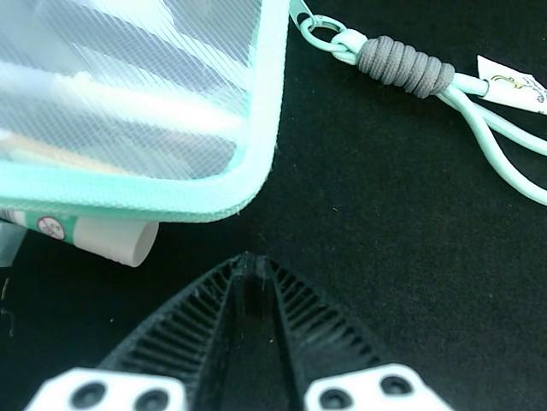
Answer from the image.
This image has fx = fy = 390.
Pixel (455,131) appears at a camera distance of 20.7 centimeters.
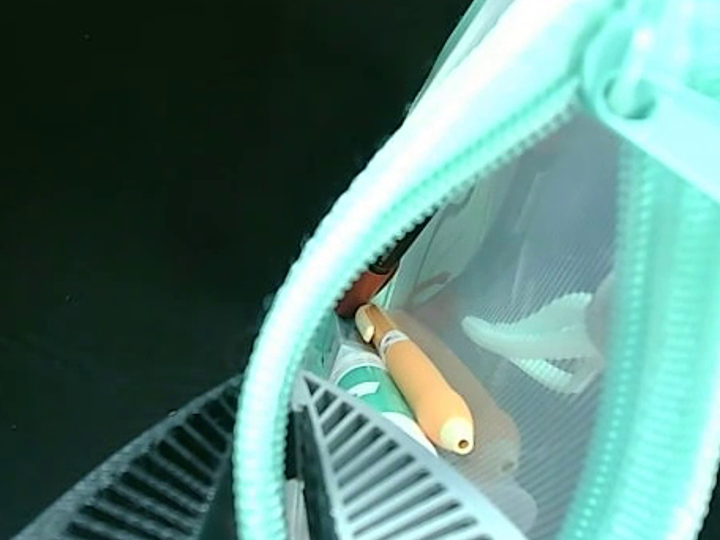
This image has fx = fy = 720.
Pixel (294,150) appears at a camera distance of 23.0 centimeters.
